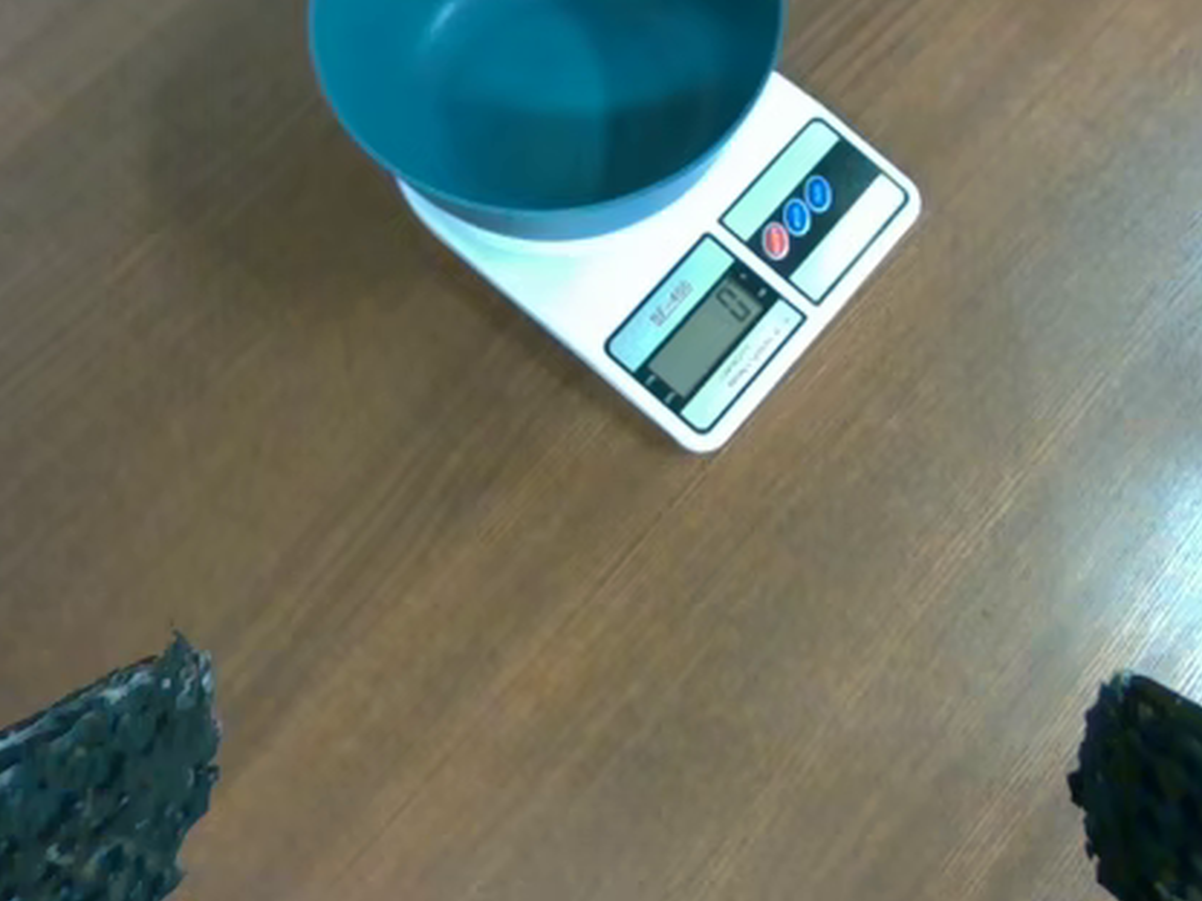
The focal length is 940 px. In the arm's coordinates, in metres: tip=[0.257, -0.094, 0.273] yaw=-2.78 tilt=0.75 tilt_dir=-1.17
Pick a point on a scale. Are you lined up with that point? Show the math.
Scale: pixel (692, 298)
Going straight down, the gripper lands at: (682, 679)
Offset right in the image ≈ 0.004 m
Offset up in the image ≈ 0.151 m
Image right, in the arm's axes = (cos(yaw), sin(yaw)) = (cos(-2.78), sin(-2.78)) = (-0.935, -0.354)
Image up, in the arm's axes = (-sin(yaw), cos(yaw)) = (0.354, -0.935)
Move = offset right × image right + offset up × image up = 0.004 × (-0.935, -0.354) + 0.151 × (0.354, -0.935) = (0.050, -0.143) m
Goal = tip + move = (0.257, -0.094) + (0.050, -0.143) = (0.307, -0.237) m
Distance to move = √(0.050² + (-0.143)²) = 0.151 m
Lined up (within 0.02 m)? 0.151 ≥ 0.02, so no
